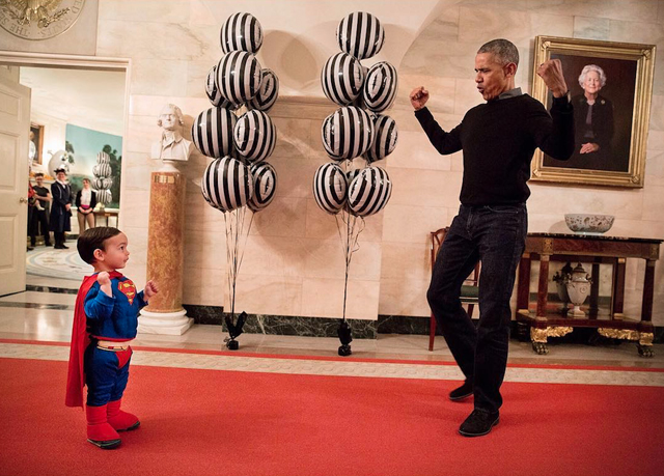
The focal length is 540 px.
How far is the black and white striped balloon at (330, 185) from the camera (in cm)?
350.6
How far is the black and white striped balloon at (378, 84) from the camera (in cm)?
343.8
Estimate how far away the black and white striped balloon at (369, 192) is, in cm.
348.6
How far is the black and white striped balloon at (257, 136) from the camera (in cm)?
343.6
